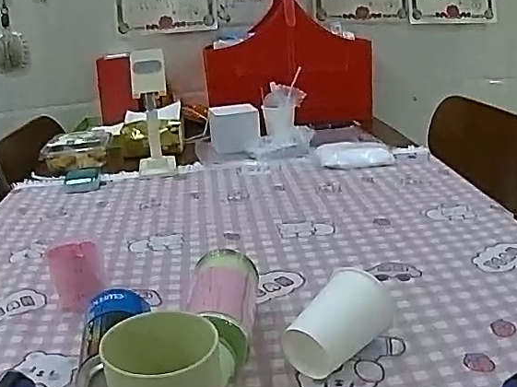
**Can the hand, opened 10 cm, get around the white cup at x=352, y=310?
A) Yes B) No**
A

**For my depth test, please say which of the blue can at x=107, y=307 and the pink cup at x=76, y=269 is the farther object.
A) the blue can B) the pink cup**
B

**How long is the white cup at x=352, y=310 please?
A) 6.9 cm B) 10.6 cm C) 4.4 cm**
B

